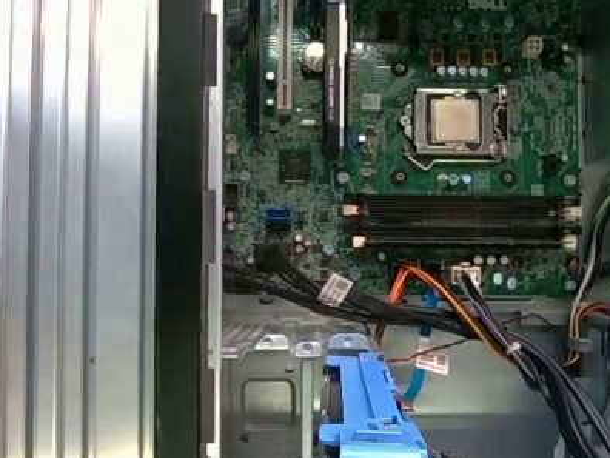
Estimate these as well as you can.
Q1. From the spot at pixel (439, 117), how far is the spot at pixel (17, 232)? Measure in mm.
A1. 303 millimeters

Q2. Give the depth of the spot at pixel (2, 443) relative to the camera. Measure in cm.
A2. 42.8 centimeters

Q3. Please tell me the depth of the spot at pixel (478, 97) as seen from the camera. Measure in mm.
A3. 414 millimeters

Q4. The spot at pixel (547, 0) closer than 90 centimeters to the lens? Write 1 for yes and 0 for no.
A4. 1

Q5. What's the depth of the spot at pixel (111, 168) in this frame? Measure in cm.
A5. 43.7 centimeters

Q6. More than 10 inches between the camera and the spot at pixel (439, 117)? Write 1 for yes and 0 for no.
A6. 1

